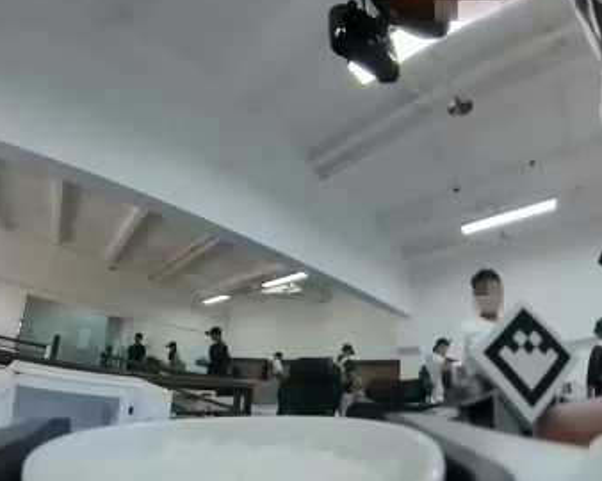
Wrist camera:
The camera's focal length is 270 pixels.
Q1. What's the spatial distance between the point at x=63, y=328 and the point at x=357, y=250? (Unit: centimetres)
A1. 557.0 centimetres

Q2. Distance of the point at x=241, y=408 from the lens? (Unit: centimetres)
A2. 176.4 centimetres

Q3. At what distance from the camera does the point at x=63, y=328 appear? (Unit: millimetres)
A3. 3739 millimetres

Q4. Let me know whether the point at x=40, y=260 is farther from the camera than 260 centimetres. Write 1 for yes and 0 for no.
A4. 1

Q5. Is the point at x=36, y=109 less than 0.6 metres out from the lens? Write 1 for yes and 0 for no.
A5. 0

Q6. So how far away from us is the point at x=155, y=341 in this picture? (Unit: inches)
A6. 179.8 inches

